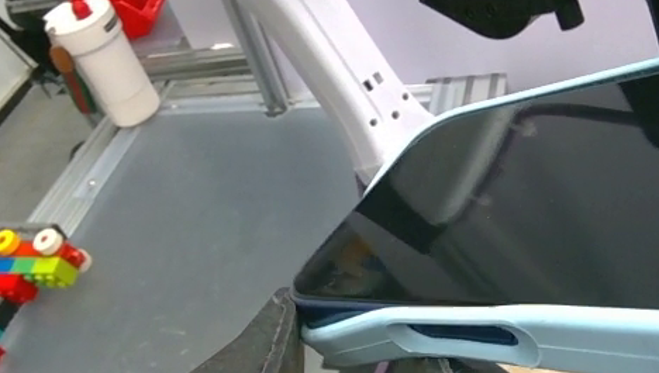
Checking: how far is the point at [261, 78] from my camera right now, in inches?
about 31.8 inches
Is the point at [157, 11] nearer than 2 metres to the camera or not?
yes
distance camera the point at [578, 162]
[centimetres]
about 10.7 centimetres
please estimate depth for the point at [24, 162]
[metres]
about 2.580 metres
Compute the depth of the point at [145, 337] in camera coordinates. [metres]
about 0.613 metres
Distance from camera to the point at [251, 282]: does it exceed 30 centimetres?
yes
